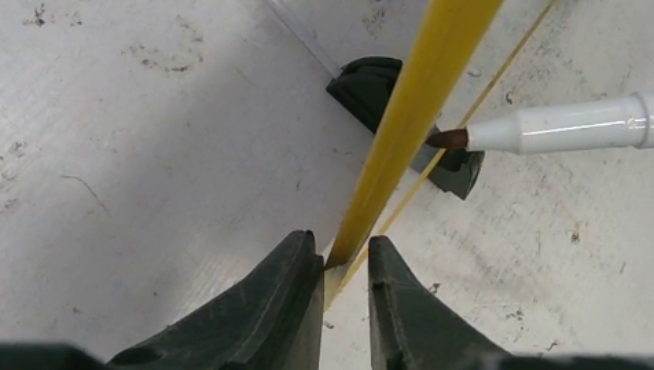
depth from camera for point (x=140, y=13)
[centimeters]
It's about 20.8 centimeters away.
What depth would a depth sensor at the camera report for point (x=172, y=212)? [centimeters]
21.1 centimeters from the camera.
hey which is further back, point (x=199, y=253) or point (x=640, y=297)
point (x=640, y=297)
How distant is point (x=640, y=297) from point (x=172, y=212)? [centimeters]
Somewhere around 26.6 centimeters.
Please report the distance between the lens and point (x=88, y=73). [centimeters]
About 20.0 centimeters from the camera.
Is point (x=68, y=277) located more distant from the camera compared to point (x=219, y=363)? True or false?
True
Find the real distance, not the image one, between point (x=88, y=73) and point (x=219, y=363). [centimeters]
Estimated: 15.6 centimeters.
